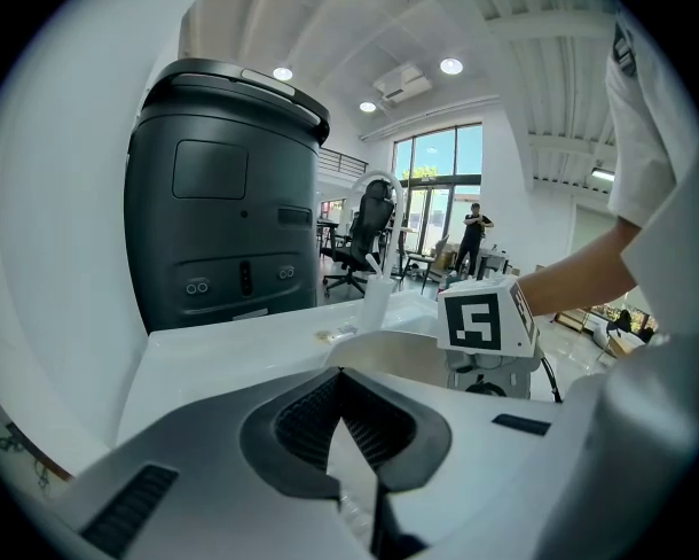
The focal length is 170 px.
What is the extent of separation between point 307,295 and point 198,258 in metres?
0.34

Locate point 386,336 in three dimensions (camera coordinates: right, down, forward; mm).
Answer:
(75, 114, 333)

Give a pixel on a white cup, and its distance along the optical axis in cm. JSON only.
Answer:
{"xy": [375, 305], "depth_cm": 35.9}

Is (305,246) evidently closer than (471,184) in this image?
Yes

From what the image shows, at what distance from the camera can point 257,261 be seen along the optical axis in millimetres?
391

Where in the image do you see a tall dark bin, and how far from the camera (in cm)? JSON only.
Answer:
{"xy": [227, 205], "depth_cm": 30.3}

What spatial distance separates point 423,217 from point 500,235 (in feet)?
7.30

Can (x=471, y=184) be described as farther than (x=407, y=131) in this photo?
No

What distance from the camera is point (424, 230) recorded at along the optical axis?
4854 millimetres

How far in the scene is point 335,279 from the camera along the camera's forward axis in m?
2.11

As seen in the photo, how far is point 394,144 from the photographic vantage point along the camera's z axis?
4.88 meters

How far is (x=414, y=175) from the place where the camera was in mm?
4735

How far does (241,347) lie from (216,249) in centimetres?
21.8

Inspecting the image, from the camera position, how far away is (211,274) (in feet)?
1.03

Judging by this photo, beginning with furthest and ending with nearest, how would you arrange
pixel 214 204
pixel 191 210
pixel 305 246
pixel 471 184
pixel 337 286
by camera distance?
pixel 471 184 > pixel 337 286 > pixel 305 246 > pixel 214 204 > pixel 191 210

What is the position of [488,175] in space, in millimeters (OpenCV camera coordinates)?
(3205, -2402, 2999)

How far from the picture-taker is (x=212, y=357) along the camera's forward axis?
0.21 meters

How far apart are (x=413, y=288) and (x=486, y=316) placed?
2403mm

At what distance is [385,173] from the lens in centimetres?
33.2
